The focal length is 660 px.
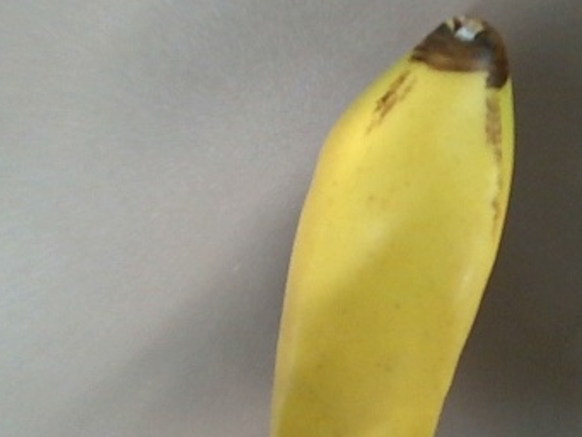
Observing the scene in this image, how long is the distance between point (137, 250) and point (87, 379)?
5.2 cm

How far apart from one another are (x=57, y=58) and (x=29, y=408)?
117 millimetres

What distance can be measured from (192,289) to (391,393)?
89 millimetres

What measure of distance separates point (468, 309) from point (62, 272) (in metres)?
0.13

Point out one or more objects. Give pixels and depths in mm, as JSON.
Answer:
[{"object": "banana", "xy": [386, 299], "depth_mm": 116}]

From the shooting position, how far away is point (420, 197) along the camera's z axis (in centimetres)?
11.0

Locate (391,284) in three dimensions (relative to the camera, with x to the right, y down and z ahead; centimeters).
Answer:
(1.8, 1.2, 11.5)

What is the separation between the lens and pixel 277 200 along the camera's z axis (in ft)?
0.59

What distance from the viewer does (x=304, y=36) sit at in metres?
0.16

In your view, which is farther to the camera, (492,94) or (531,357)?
(531,357)

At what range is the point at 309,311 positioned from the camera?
12.1 cm

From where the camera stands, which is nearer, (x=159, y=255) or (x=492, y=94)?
(x=492, y=94)

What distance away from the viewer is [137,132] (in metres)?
0.18

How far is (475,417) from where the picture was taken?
198 millimetres

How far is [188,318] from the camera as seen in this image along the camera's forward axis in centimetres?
20.1

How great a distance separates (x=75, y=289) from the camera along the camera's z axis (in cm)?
20.3

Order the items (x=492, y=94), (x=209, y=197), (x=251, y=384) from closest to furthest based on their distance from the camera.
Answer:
(x=492, y=94)
(x=209, y=197)
(x=251, y=384)

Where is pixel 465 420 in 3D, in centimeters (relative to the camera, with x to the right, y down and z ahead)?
(5.4, 6.3, 19.9)
